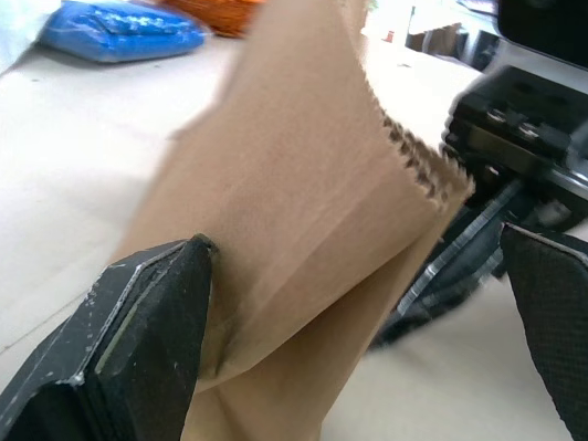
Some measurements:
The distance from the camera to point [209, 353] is 9.6cm.
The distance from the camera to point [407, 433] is 16.3cm.
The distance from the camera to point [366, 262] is 7.9cm.
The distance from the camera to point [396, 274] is 8.2cm.
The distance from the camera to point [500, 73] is 13.5cm.
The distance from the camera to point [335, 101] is 8.3cm.
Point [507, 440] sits 16.6cm from the camera.
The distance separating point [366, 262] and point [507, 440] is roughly 13.7cm.
